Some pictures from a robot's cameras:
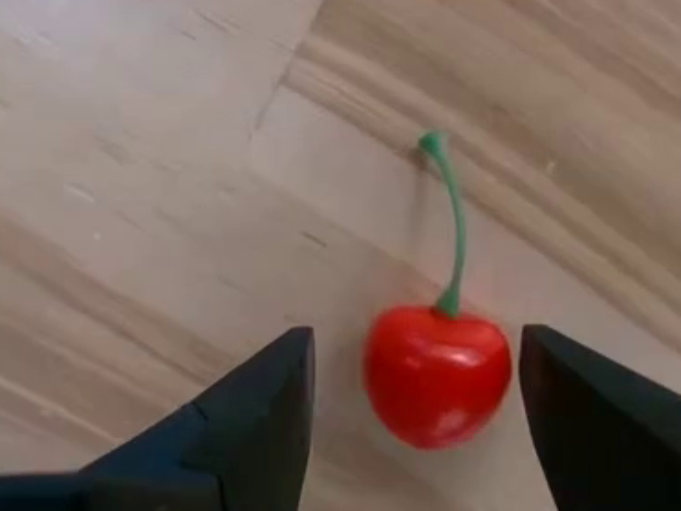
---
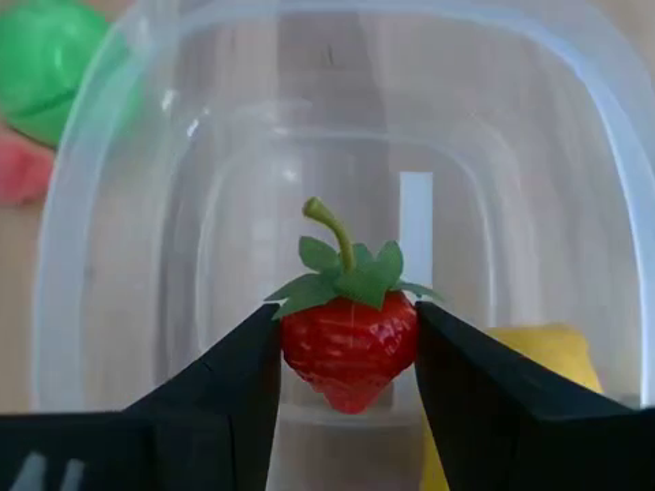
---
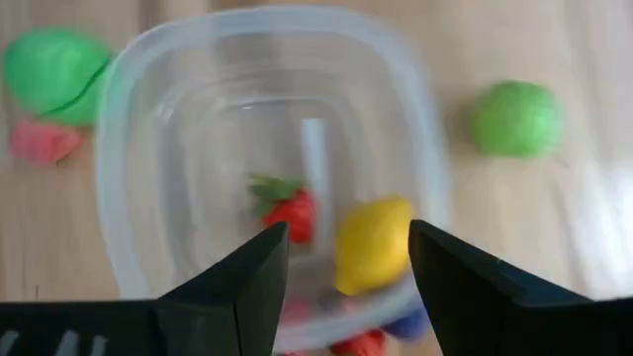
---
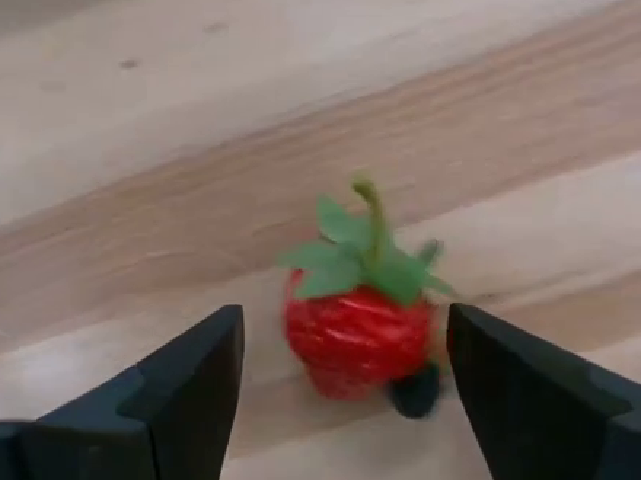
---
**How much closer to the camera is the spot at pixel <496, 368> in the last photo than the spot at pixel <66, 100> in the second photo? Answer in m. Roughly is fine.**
0.05 m

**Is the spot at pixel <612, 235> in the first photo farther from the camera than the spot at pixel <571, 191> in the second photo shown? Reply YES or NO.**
NO

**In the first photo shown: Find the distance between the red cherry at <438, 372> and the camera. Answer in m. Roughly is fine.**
0.10 m

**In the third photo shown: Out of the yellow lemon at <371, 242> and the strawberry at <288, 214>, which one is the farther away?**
the strawberry

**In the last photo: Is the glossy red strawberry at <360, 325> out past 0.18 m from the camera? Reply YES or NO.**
NO

